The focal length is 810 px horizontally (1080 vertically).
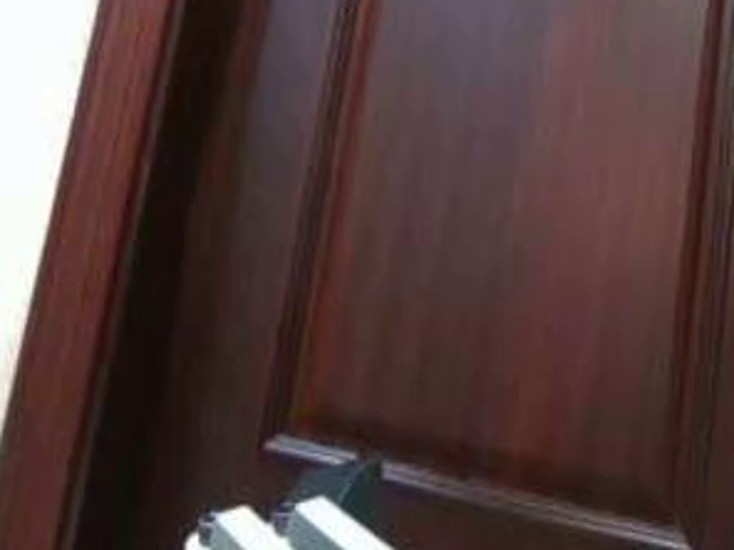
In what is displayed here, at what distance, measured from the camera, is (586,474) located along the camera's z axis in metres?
0.77

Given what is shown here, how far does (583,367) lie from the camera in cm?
77.8

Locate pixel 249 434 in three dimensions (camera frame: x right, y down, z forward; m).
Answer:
(-0.112, 0.118, 0.842)

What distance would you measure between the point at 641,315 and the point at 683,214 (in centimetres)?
9.1

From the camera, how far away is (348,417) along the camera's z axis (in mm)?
824

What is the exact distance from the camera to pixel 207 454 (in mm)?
848

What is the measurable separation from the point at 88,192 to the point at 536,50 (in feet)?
1.46

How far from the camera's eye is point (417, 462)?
2.636 ft

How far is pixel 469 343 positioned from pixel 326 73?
0.27 metres

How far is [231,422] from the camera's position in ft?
2.78

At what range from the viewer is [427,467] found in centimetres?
80.1

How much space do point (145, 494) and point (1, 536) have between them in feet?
0.43

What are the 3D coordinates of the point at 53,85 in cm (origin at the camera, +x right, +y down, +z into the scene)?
(-29.8, -14.0, 84.3)

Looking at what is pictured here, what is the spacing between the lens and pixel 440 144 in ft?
2.76

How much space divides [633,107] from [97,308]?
53.3 centimetres

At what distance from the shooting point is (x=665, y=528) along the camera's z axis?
2.434 feet

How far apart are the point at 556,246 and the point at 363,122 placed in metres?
0.23

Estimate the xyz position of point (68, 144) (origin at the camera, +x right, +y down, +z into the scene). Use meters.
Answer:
(-0.267, -0.091, 0.796)
